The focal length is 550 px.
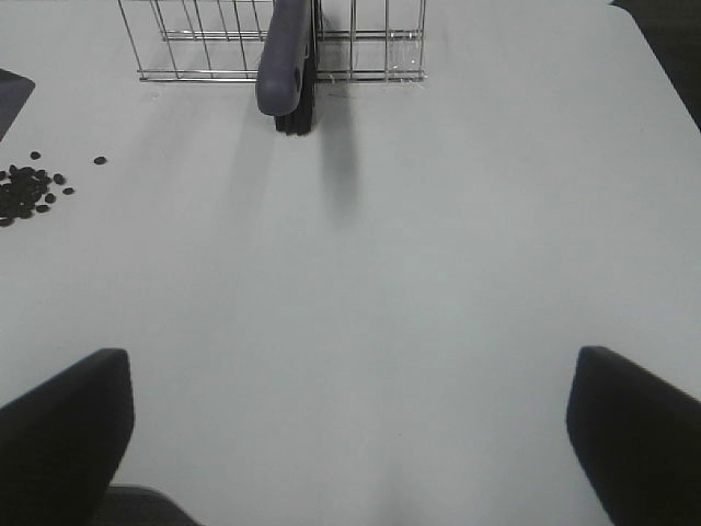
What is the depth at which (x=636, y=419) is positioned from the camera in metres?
0.098

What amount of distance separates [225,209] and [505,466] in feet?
0.952

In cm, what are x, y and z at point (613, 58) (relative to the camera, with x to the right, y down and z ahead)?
(28.5, -20.1, 60.0)

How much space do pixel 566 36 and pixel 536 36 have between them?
0.111 ft

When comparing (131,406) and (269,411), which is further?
(269,411)

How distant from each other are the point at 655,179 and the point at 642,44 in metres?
0.220

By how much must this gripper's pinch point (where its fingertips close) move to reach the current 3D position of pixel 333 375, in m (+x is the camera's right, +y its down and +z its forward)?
(-0.012, 0.057, 0.249)

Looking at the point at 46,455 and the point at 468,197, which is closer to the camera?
the point at 46,455

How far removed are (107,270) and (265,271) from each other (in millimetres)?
122

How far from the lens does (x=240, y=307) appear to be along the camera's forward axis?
1.327 feet

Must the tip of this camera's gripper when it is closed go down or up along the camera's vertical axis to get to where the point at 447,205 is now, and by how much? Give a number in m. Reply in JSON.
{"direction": "up", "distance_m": 0.064}

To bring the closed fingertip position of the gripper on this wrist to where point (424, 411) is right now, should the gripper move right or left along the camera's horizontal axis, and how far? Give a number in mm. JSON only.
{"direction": "right", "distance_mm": 47}

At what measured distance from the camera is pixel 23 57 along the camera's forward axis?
610mm

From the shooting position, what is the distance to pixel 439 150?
510mm

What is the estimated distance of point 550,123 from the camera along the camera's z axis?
1.746 feet

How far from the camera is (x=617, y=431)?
10.3 cm

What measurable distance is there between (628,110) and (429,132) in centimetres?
19.9

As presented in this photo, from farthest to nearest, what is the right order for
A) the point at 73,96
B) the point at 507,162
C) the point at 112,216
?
the point at 73,96 > the point at 507,162 > the point at 112,216

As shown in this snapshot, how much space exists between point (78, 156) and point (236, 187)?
0.511 feet

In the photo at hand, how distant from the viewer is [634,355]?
0.377 m

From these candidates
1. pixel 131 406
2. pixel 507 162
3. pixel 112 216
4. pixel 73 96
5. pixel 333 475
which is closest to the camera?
pixel 131 406

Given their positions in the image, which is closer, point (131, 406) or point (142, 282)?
point (131, 406)

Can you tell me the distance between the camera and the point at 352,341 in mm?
386

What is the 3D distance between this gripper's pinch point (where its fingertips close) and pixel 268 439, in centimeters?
24.7

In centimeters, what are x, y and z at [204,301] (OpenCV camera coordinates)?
(-10.9, 4.3, 40.8)

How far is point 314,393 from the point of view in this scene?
36.2 cm

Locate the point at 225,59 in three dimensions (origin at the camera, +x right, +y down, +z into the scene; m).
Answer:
(-0.139, -0.203, 0.608)
